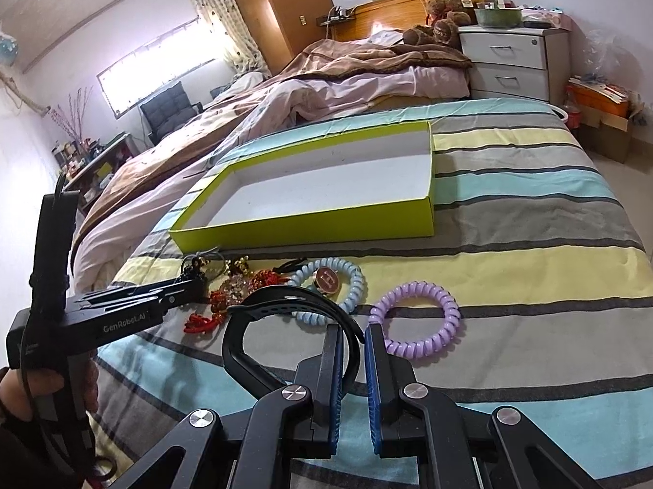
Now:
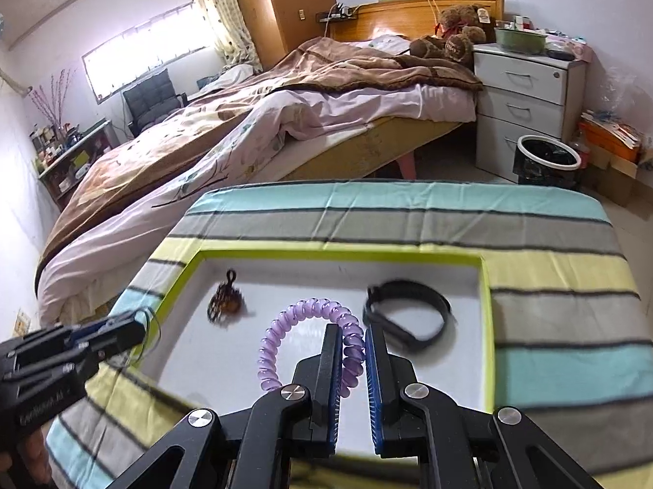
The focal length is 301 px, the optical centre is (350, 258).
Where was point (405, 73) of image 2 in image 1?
[399, 58]
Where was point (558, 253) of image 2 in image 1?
[503, 130]
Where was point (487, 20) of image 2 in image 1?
[470, 4]
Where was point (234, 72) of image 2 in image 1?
[245, 79]
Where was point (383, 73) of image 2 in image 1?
[380, 61]
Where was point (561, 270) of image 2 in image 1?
[505, 137]
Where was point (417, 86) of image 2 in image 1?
[411, 68]
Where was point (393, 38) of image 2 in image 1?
[390, 33]
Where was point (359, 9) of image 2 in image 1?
[355, 10]
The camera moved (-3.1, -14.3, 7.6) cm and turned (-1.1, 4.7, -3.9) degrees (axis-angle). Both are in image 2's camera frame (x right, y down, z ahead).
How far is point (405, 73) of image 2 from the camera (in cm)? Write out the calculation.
Same point in image 1: (399, 58)
Lens distortion: too large to triangulate
Depth ~ 96.3 cm
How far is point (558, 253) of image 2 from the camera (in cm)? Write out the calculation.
Same point in image 1: (503, 130)
Lens distortion: too large to triangulate
Depth ~ 23.6 cm
